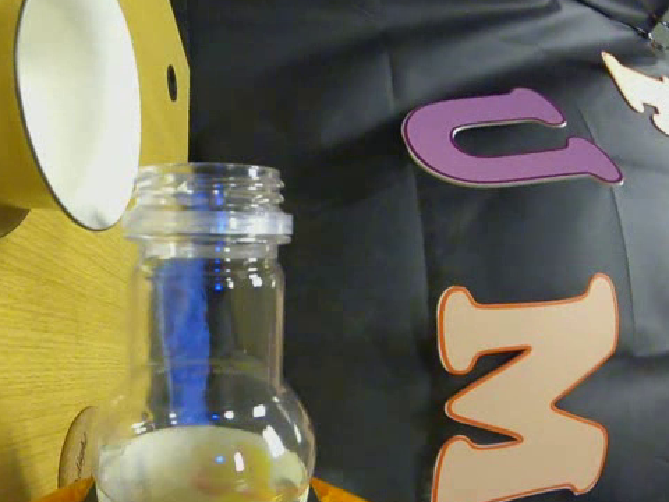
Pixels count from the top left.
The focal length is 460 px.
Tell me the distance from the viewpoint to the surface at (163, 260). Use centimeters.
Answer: That's 9 centimeters.
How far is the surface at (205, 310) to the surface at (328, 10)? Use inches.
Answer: About 33 inches.
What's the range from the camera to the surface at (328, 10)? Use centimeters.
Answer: Roughly 75 centimeters.
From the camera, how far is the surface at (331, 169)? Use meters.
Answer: I'd estimate 0.64 meters.
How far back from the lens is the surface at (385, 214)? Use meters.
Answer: Roughly 0.62 meters from the viewpoint.
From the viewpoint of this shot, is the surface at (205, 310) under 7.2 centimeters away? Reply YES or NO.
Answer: NO
